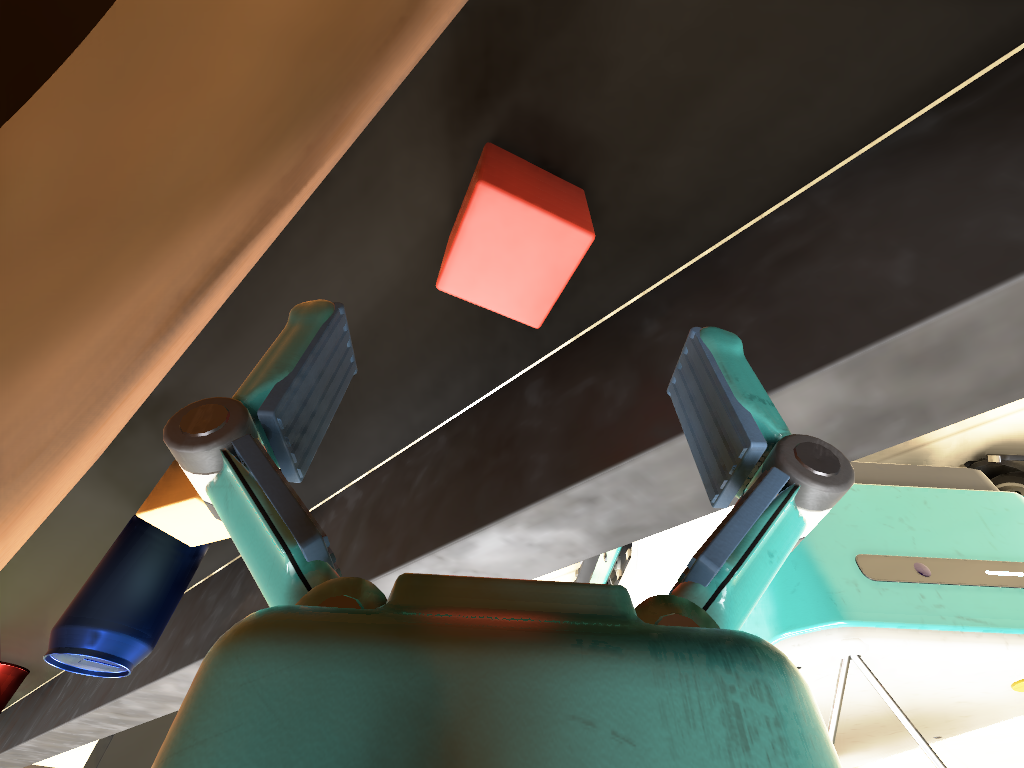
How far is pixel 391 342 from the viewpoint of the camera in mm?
277

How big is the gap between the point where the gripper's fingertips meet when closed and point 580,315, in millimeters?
133

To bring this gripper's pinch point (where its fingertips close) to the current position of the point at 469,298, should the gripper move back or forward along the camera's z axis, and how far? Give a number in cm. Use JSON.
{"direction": "forward", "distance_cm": 6.1}

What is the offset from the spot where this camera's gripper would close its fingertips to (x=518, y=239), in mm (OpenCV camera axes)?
(1, -45, 42)

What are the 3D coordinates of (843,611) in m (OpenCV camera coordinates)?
(0.245, 0.168, 0.338)

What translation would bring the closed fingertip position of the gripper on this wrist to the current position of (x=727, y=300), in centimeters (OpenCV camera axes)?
(9.5, -2.6, 6.7)

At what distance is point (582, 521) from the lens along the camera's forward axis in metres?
0.222

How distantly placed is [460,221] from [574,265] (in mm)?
48

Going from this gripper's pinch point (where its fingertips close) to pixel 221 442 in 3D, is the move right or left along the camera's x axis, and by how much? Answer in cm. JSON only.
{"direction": "left", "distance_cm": 5.6}

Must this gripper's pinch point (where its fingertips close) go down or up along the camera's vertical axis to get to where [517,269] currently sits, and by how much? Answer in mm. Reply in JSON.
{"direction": "up", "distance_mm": 36}

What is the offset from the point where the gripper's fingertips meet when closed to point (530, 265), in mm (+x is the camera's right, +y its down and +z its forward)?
(6, -37, 50)

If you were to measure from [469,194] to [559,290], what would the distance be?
52 mm

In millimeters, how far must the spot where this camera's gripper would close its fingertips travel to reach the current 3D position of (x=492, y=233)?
63

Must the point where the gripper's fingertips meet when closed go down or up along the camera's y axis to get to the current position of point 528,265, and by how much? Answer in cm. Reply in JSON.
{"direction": "up", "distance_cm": 3.7}

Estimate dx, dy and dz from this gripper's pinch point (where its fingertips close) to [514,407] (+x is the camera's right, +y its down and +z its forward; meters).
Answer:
(0.000, 0.025, 0.137)

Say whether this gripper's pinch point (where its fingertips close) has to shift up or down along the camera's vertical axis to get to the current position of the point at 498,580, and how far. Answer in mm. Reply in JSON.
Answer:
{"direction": "down", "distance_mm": 38}

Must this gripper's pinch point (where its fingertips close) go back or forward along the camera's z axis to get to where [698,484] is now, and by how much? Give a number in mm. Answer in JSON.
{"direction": "forward", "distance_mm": 63}

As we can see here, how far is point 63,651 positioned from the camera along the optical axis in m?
0.314

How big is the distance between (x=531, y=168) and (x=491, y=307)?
0.206 feet

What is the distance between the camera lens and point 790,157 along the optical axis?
0.202 metres
